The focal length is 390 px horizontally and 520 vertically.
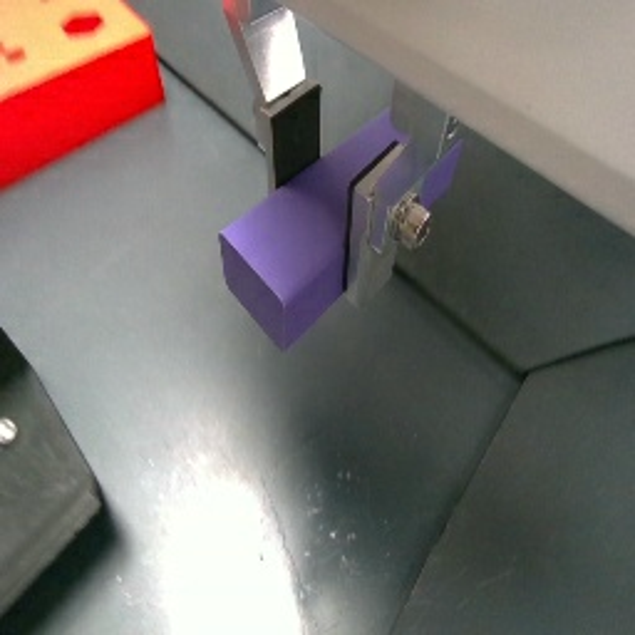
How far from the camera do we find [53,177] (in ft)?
1.030

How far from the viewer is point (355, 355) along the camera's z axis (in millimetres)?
247

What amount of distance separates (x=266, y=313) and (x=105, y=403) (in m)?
0.147

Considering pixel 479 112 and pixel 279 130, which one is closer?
pixel 479 112

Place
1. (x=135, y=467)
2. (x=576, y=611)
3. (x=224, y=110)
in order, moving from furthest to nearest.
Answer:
(x=224, y=110), (x=135, y=467), (x=576, y=611)

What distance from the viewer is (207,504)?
20.3cm

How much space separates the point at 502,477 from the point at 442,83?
0.173m

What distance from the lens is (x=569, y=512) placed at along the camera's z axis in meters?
0.165

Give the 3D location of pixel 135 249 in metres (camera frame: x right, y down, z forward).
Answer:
(-0.128, -0.037, 0.282)

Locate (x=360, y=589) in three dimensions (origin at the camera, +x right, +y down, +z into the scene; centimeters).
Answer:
(2.5, 9.9, 18.7)

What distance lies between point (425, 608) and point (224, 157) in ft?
0.937

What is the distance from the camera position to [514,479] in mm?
190

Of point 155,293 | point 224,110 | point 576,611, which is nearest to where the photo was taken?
point 576,611

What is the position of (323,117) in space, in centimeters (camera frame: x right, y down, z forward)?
(1.0, -11.5, 29.7)

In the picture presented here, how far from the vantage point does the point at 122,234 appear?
0.287 meters

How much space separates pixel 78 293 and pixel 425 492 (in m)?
0.242

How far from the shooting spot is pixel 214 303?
0.858ft

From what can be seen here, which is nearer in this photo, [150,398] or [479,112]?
[479,112]

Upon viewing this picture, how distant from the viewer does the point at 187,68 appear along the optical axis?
0.374 m

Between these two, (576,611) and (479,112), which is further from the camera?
(576,611)

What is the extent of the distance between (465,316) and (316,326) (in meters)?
0.097

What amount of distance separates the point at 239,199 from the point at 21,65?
18.2cm

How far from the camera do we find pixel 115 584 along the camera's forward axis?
18.5 centimetres
